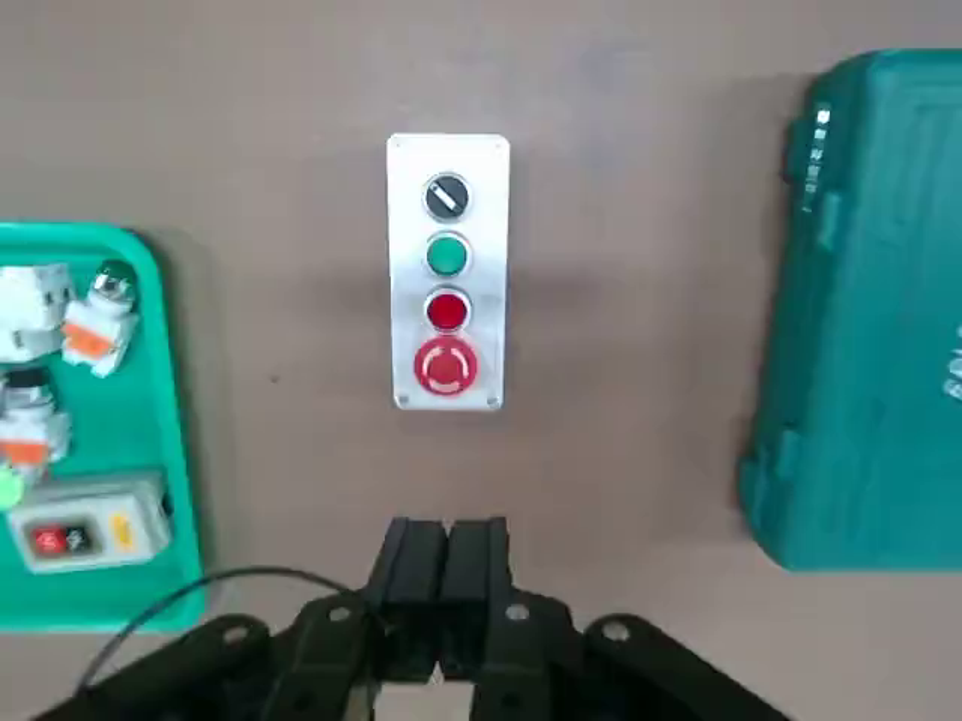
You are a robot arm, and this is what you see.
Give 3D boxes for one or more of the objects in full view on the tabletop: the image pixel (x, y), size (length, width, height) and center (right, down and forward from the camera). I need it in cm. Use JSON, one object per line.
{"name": "push button control panel", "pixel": [87, 521], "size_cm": [10.2, 6.2, 5.7], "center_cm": [-29.4, 11.9, 45.2]}

